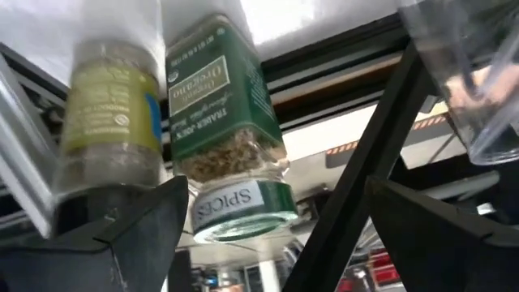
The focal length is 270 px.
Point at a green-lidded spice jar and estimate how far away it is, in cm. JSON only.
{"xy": [228, 146], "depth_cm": 10.9}
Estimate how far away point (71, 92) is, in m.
0.13
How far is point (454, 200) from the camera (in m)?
0.48
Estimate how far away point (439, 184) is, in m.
0.46
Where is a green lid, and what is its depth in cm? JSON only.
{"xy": [238, 212], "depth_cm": 10.1}
